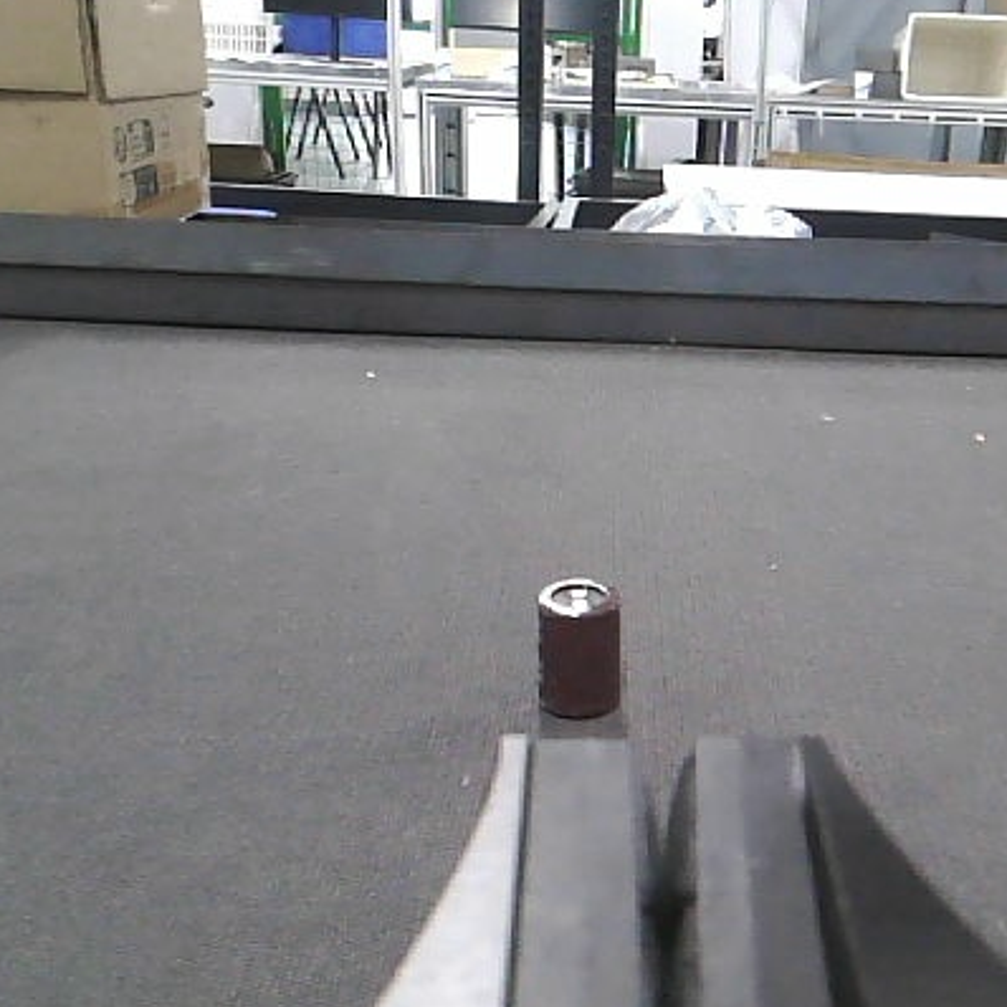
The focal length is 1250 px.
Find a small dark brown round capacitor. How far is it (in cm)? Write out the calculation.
Pixel: (583, 648)
Endpoints: (579, 578), (579, 719)
Apparent size = 719 - 578 = 141 px
Actual size ≈ 5.0 cm
Distance from the camera = focal length · actual size / apparent size = 1250 · 5.0 / 141 = 44.3 cm
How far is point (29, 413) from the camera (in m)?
0.723
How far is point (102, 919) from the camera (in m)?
0.336
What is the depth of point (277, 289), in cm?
91.8
